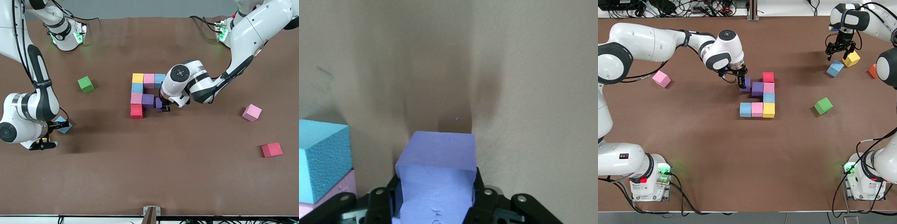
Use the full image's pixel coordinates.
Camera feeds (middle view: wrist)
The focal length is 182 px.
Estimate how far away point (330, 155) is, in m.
0.183
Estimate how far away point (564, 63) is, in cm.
16.6
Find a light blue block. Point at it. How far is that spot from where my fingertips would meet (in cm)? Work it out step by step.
Where the fingertips would meet: pixel (438, 182), depth ~ 16.4 cm
Light blue block: pixel (322, 161), depth ~ 17.2 cm
Ahead = object depth - fingertip depth = 17.2 - 16.4 = 0.8 cm
Right of the fingertips ~ -11.2 cm
Down from the fingertips ~ -1.7 cm
Distance = sqrt(ahead**2 + right**2 + down**2) = sqrt(0.8**2 + (-11.2)**2 + (-1.7)**2) = 11.4 cm
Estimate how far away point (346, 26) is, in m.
0.176
